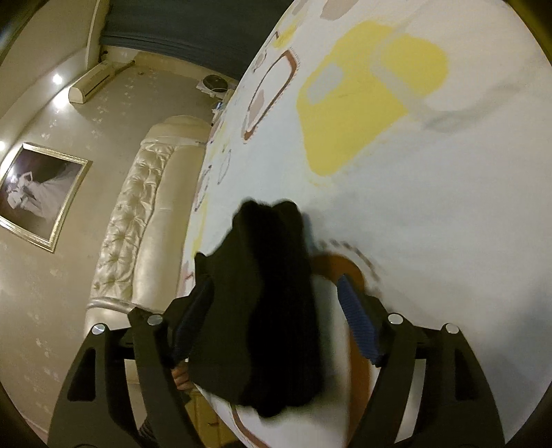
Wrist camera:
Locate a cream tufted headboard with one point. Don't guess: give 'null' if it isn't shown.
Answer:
(138, 214)
